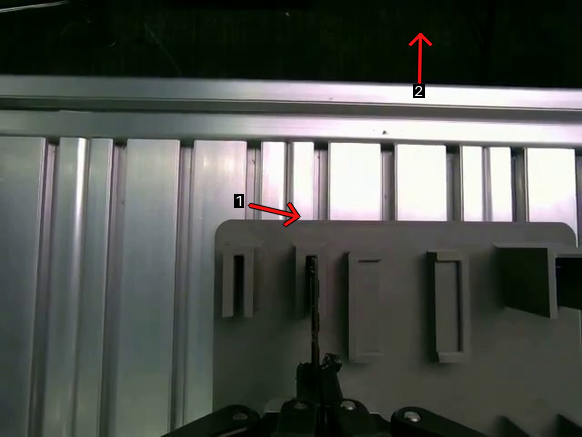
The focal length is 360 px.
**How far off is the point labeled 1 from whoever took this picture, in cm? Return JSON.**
{"estimate_cm": 20.7}

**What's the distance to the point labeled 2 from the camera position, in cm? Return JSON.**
{"estimate_cm": 104.5}

